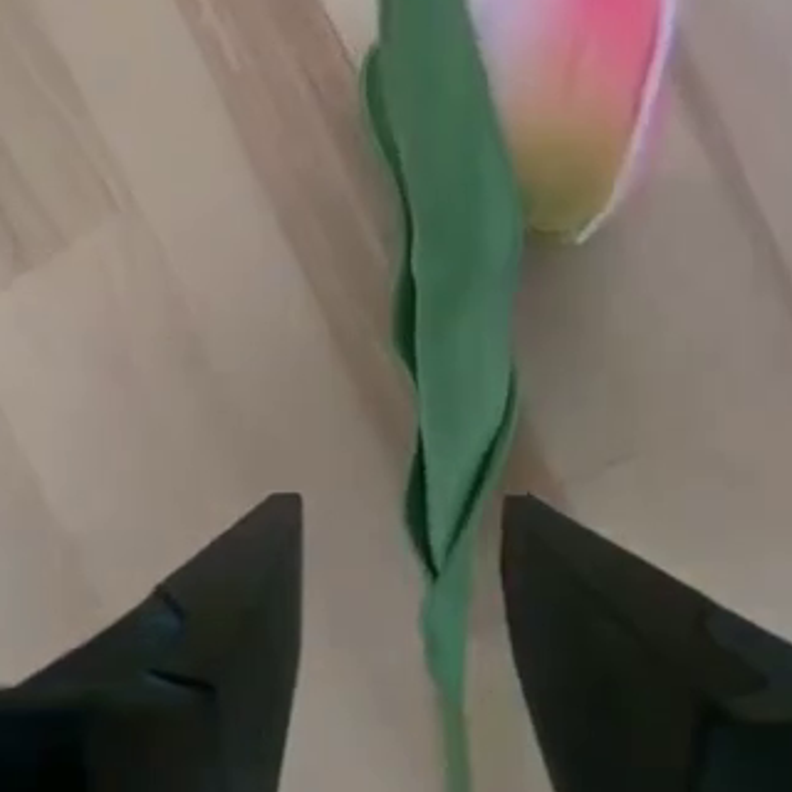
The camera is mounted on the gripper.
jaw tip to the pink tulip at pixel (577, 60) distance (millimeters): 65
